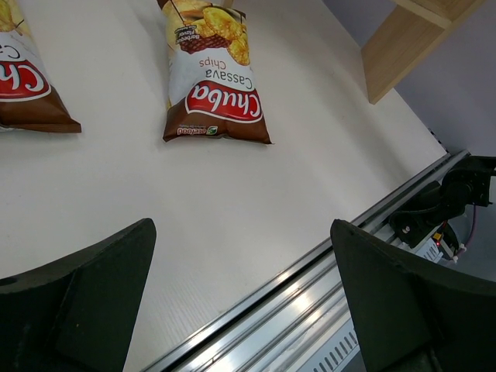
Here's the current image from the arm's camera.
If the end effector travels 30 inches straight along where it's pointed, does it stop short of the bag at pixel x=214, y=101?
[a] Yes
[b] No
Answer:
[b]
do i go right to grab the bag at pixel x=214, y=101?
[a] Yes
[b] No
Answer:
[b]
